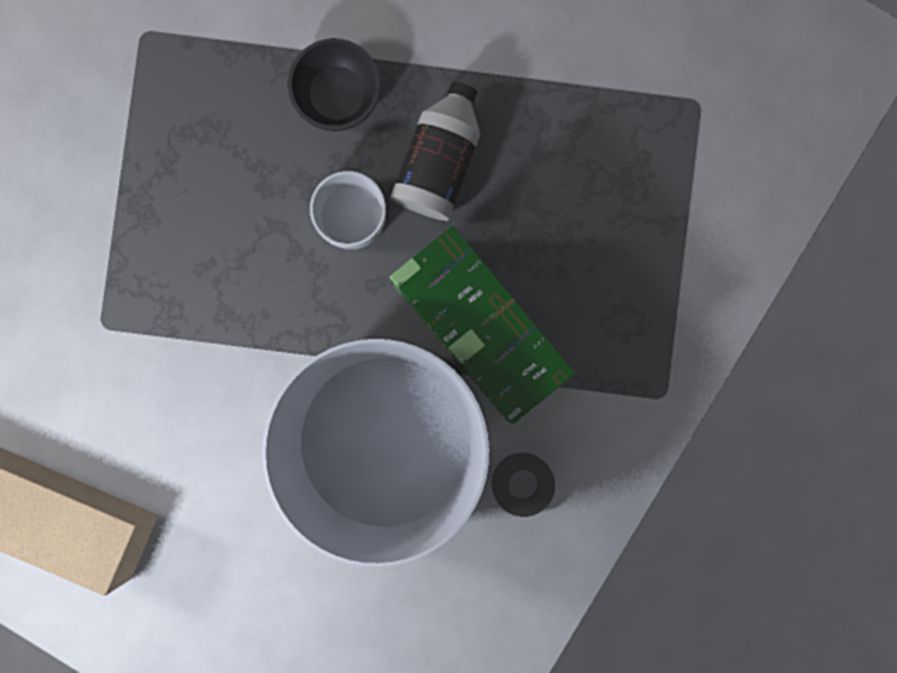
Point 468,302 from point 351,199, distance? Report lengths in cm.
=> 21 cm.
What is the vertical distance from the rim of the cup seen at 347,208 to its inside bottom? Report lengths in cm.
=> 5 cm.
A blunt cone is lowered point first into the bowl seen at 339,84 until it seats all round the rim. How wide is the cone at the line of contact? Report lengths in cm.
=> 9 cm.
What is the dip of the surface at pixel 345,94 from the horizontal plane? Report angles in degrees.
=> 0°.
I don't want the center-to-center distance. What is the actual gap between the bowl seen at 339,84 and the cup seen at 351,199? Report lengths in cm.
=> 5 cm.
